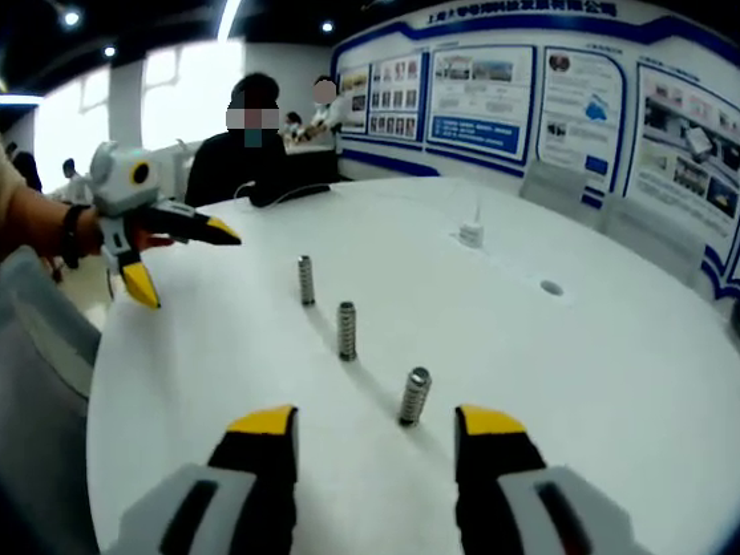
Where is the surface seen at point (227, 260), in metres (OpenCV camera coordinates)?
(-0.218, -0.025, 0.388)

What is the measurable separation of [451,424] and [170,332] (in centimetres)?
29.0

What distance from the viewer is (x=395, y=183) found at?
86.8 centimetres

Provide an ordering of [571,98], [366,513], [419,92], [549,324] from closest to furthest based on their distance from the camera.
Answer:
[366,513]
[549,324]
[571,98]
[419,92]

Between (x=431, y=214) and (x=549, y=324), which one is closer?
(x=549, y=324)

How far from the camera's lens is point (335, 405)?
19.8cm

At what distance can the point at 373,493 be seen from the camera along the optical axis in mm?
137

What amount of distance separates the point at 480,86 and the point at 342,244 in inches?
94.40

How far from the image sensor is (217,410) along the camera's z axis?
7.01 inches

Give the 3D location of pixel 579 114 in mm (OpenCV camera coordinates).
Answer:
(1456, -1146, 1282)

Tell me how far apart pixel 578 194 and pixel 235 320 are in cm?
192.6

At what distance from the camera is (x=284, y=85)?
11.933ft

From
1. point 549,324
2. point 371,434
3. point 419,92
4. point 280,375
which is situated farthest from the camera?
point 419,92

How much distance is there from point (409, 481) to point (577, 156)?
2.175m

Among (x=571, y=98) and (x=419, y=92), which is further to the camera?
(x=419, y=92)

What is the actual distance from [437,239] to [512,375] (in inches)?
12.08

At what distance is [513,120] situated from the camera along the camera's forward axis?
1.771m

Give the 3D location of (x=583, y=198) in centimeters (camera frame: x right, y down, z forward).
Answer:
(151.7, -56.7, 149.9)

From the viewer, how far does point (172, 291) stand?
31.0 cm

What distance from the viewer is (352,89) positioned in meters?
3.474

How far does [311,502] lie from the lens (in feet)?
0.422

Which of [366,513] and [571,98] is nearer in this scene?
[366,513]

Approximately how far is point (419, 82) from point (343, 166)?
2138mm
